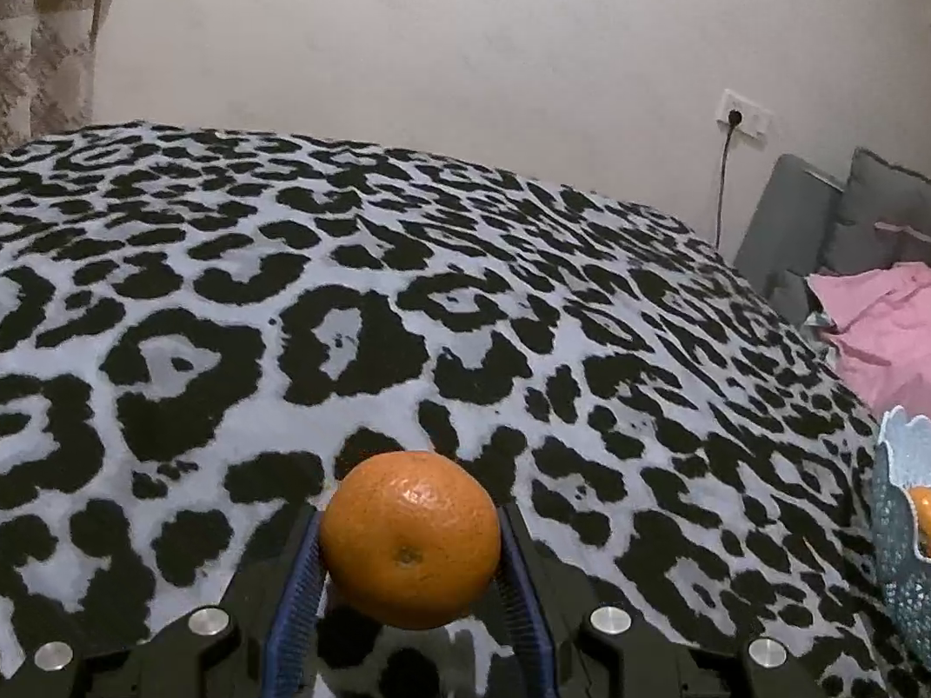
(1) Would a 8.7cm slot accommodate the orange at (407, 532) widthwise? Return a boolean.
Solution: true
(2) Please compare the black-and-white leopard-print cloth and the orange at (407, 532) and say which is nearer to the camera. Answer in a sentence.
Solution: The nearer one is the orange.
